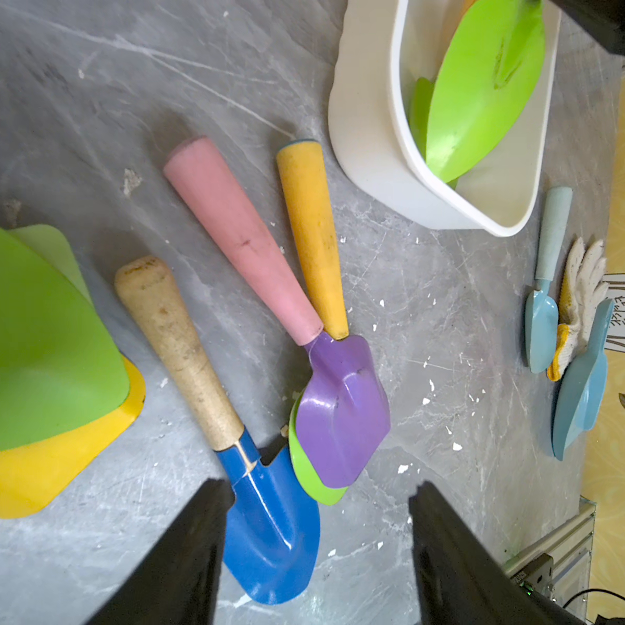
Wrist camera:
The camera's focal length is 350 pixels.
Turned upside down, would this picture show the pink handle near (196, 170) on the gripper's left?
No
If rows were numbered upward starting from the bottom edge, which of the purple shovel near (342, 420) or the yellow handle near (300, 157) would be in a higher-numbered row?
The yellow handle
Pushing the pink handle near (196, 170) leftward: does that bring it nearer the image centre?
No
